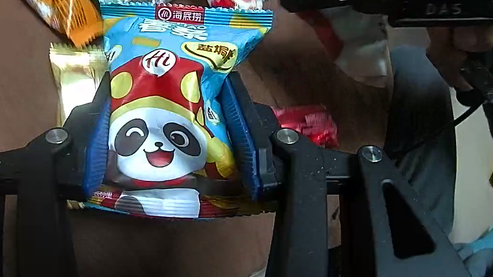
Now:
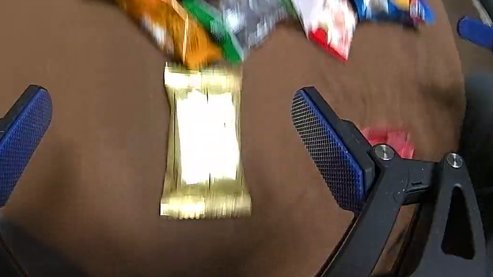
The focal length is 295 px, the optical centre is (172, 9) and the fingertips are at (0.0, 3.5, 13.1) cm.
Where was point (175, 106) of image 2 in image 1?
[60, 90]
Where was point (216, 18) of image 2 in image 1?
out of view
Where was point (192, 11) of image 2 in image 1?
out of view
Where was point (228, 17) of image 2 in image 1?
out of view
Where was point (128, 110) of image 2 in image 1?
[16, 93]
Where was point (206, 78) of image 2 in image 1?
[93, 58]
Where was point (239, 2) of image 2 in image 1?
out of view
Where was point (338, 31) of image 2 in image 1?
[246, 2]
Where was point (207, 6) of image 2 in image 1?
out of view
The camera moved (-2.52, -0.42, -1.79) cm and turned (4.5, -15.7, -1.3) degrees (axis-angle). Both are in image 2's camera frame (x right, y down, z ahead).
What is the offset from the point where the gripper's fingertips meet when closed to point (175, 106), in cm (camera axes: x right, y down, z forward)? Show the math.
Same point in image 1: (60, 90)
Lens distortion: too large to triangulate
Depth ≈ 19.6 cm
Right of the camera ≈ 0.2 cm
Down from the camera ≈ 6.7 cm
Offset = (right, down, depth) - fingertips = (0.2, 6.7, 19.6) - (0.0, 3.5, 13.1) = (0.2, 3.2, 6.5) cm
Would the fingertips close on that exact spot? no
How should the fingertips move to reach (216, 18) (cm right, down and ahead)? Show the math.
Same point in image 1: out of view, so can't triangulate
Depth ≈ 23.6 cm
Right of the camera = (x - centre x) · depth / focal length = (216 - 172) · 23.6 / 295 = 3.5 cm
Down from the camera = (y - centre y) · depth / focal length = (18 - 9) · 23.6 / 295 = 0.7 cm
Offset = (right, down, depth) - fingertips = (3.5, 0.7, 23.6) - (0.0, 3.5, 13.1) = (3.5, -2.8, 10.5) cm
Would the fingertips close on that exact spot? no
